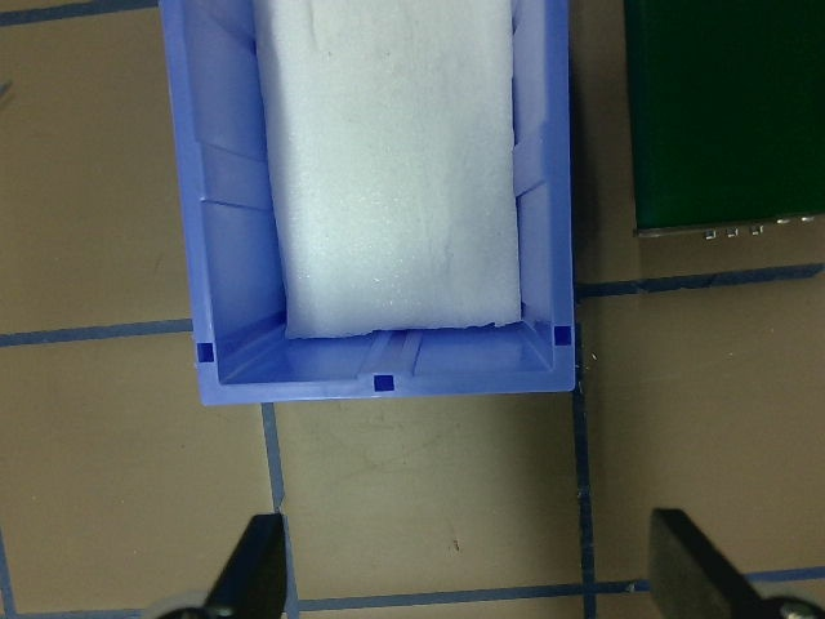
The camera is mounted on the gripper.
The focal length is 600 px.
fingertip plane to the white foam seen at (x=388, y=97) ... 10.3 inches
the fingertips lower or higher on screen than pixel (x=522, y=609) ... higher
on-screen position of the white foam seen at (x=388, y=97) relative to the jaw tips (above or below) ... above
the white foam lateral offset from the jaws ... 1.3 inches left
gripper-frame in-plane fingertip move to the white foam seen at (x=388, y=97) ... 1.3 inches left and 6.8 inches up
